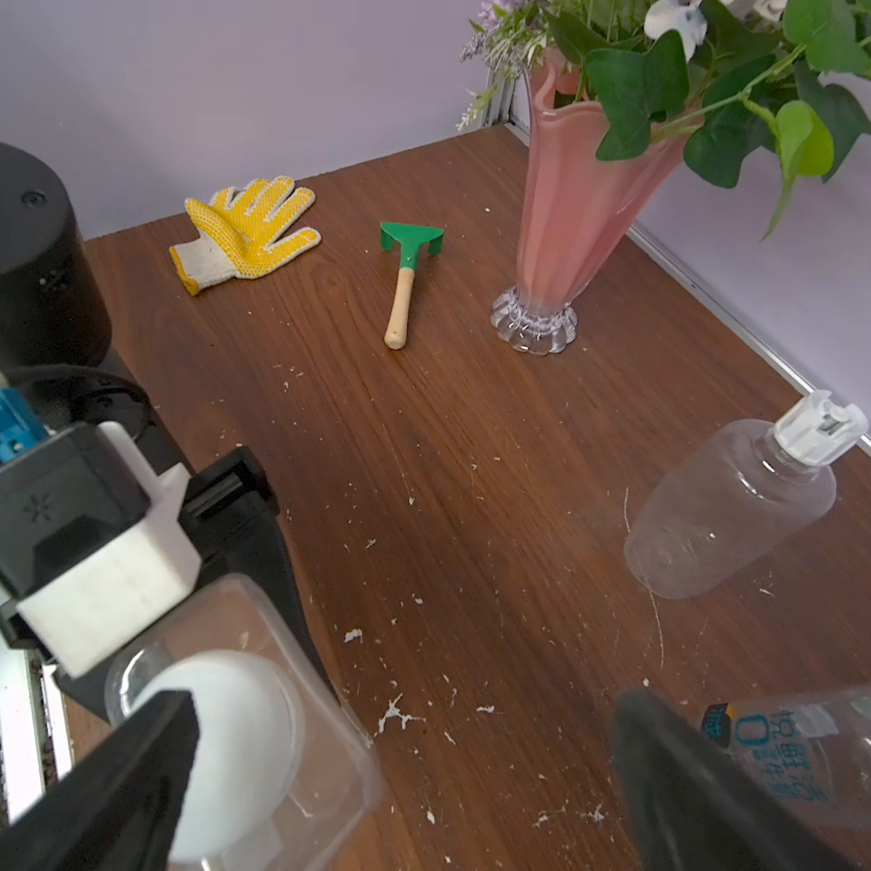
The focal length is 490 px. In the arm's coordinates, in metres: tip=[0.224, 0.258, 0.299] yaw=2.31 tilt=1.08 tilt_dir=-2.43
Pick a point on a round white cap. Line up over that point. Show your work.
Round white cap: at (221, 787)
Going straight down, the gripper lands at: (356, 784)
Offset right in the picture ≈ -0.035 m
Offset up in the picture ≈ -0.010 m
Picture right, in the arm's axes = (cos(yaw), sin(yaw)) = (cos(2.31), sin(2.31)) = (-0.674, 0.739)
Picture up, in the arm's axes = (-sin(yaw), cos(yaw)) = (-0.739, -0.674)
Move = offset right · picture right + offset up · picture up = -0.035 · (-0.674, 0.739) + (-0.010) · (-0.739, -0.674) = (0.031, -0.019) m
New position = tip + move = (0.224, 0.258) + (0.031, -0.019) = (0.255, 0.239) m
Length of the move = √(0.031² + (-0.019)²) = 0.036 m
Lined up already (within 0.02 m)? 0.036 ≥ 0.02, so no
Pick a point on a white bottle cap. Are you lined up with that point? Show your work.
White bottle cap: at (820, 427)
Going straight down, the gripper lands at: (356, 784)
Offset right in the picture ≈ 0.241 m
Offset up in the picture ≈ 0.148 m
Picture right, in the arm's axes = (cos(yaw), sin(yaw)) = (cos(2.31), sin(2.31)) = (-0.674, 0.739)
Picture up, in the arm's axes = (-sin(yaw), cos(yaw)) = (-0.739, -0.674)
Move = offset right · picture right + offset up · picture up = 0.241 · (-0.674, 0.739) + 0.148 · (-0.739, -0.674) = (-0.272, 0.078) m
New position = tip + move = (0.224, 0.258) + (-0.272, 0.078) = (-0.048, 0.336) m
Length of the move = √((-0.272)² + 0.078²) = 0.283 m
Lined up (within 0.02 m)? 0.283 ≥ 0.02, so no
